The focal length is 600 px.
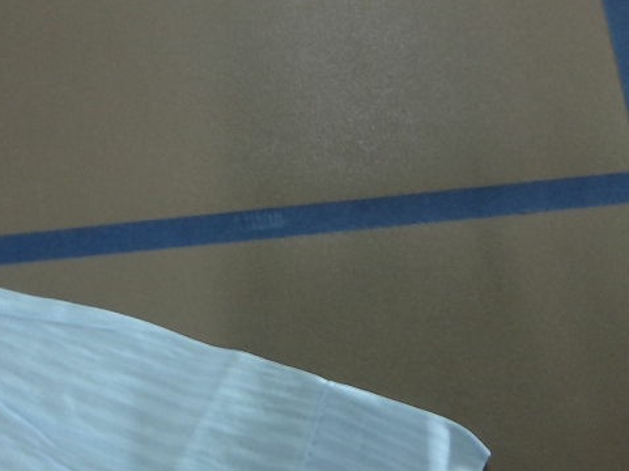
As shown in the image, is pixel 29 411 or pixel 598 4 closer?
pixel 29 411

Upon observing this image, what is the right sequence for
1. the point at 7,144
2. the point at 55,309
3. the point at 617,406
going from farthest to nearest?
the point at 7,144 → the point at 55,309 → the point at 617,406

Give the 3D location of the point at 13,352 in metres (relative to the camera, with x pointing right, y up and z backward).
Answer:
(-0.091, -0.035, -0.185)

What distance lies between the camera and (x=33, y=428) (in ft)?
0.581

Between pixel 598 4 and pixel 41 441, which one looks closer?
pixel 41 441

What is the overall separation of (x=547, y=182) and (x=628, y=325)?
48 mm

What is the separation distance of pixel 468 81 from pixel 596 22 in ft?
0.157

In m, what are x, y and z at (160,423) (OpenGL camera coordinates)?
(-0.044, -0.054, -0.173)

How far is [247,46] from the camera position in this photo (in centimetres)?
21.1

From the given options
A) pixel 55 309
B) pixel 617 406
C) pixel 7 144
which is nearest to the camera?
pixel 617 406

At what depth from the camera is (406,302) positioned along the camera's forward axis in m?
0.177

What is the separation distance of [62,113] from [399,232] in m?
0.123

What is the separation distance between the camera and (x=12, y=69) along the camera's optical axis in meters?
0.219

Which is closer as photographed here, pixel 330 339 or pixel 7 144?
pixel 330 339

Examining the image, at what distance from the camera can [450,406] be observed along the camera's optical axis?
16.7 centimetres

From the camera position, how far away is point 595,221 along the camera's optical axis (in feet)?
0.584

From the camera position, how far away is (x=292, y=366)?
175mm

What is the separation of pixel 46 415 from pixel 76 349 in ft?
0.066

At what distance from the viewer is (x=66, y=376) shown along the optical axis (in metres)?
0.181

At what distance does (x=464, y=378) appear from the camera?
169mm

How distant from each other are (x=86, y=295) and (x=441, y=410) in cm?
11.2

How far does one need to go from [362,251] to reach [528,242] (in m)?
0.050

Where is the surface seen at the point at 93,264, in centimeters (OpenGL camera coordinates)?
(-6.9, -0.9, -19.3)
